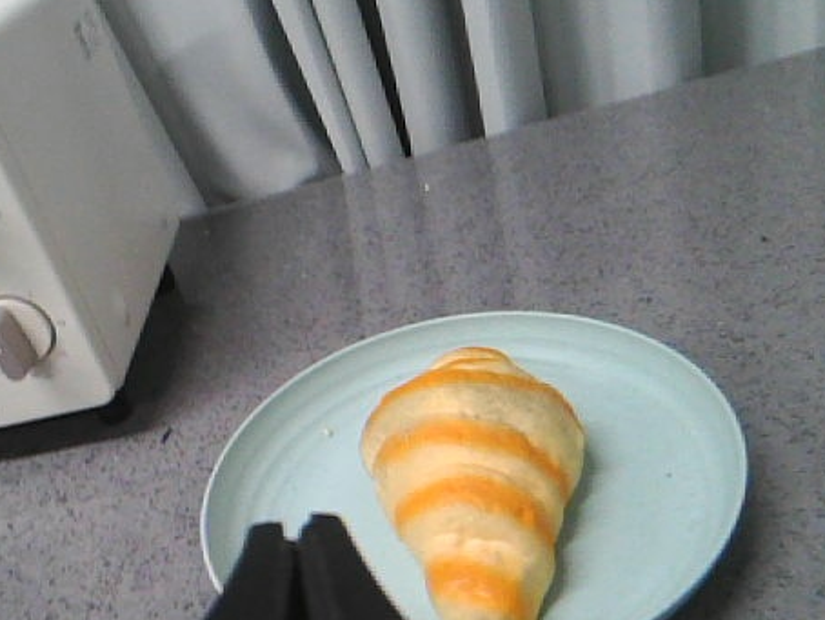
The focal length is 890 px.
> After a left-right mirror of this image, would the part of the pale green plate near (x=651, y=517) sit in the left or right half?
Left.
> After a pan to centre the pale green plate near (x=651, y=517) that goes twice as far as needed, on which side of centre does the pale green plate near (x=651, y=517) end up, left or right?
Left.
